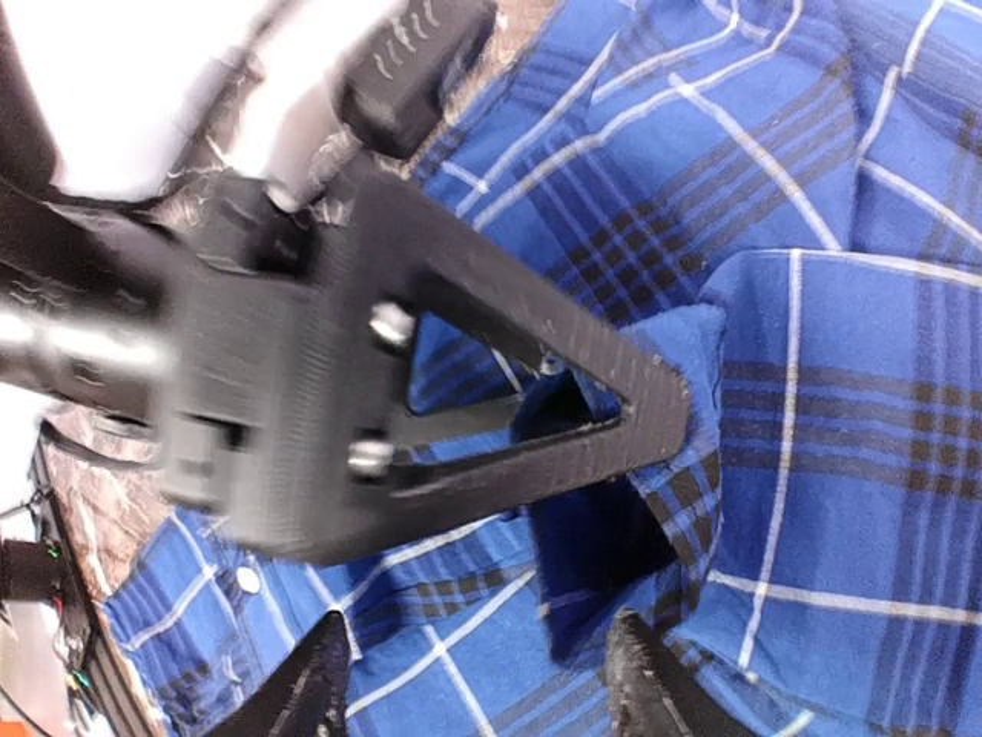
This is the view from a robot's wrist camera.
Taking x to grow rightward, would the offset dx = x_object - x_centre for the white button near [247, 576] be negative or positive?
negative

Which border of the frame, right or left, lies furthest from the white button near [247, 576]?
right

